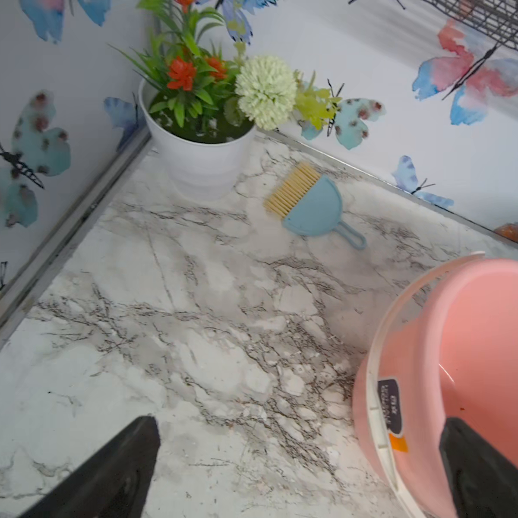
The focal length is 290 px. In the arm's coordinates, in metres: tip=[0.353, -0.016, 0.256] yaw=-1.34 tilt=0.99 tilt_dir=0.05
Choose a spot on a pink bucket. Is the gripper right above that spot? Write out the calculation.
Pink bucket: at (508, 357)
Where the gripper would land: (233, 430)
Gap right in the picture ≈ 0.278 m
Gap up in the picture ≈ 0.066 m
Picture right, in the arm's axes = (cos(yaw), sin(yaw)) = (cos(-1.34), sin(-1.34)) = (0.229, -0.973)
Picture up, in the arm's axes = (-sin(yaw), cos(yaw)) = (0.973, 0.229)
Move = gap right * picture right + gap up * picture up = 0.278 * (0.229, -0.973) + 0.066 * (0.973, 0.229) = (0.128, -0.255) m
New position = tip + move = (0.353, -0.016) + (0.128, -0.255) = (0.481, -0.271) m
Distance to move = sqrt(0.128^2 + (-0.255)^2) = 0.285 m
Lined up (within 0.02 m)? 0.285 >= 0.02, so no
